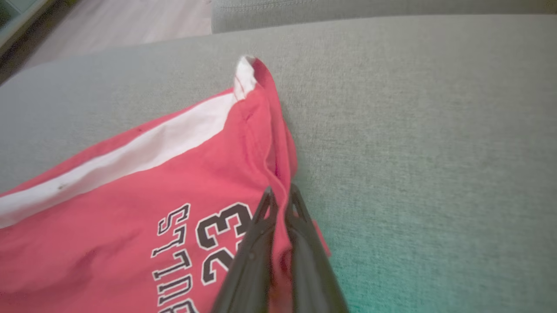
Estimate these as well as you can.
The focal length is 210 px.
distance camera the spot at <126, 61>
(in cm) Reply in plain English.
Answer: Somewhere near 28.0 cm.
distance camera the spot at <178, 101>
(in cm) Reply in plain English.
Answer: Somewhere near 20.4 cm.
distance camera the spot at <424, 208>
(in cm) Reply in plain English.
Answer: Somewhere near 11.8 cm.
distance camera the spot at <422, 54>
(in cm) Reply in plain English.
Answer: Somewhere near 17.1 cm.
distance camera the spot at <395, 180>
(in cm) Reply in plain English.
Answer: Somewhere near 12.8 cm.
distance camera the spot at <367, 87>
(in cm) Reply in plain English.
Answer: Somewhere near 16.4 cm.
